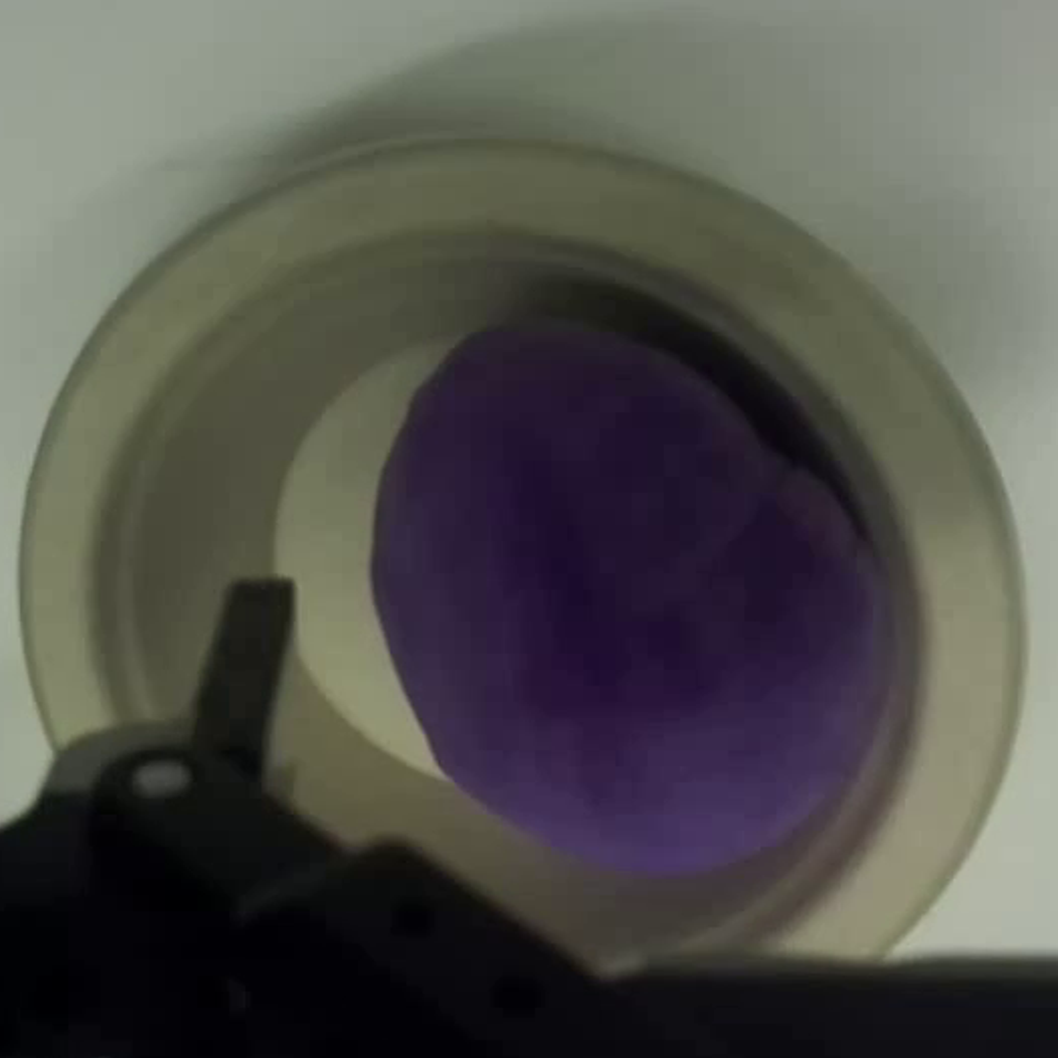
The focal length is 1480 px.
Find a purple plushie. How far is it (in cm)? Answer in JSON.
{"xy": [626, 578], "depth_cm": 20.2}
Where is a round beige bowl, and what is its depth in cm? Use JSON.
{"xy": [278, 330], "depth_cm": 23.4}
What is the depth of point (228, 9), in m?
0.249
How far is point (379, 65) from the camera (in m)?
0.247
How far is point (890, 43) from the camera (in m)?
0.229
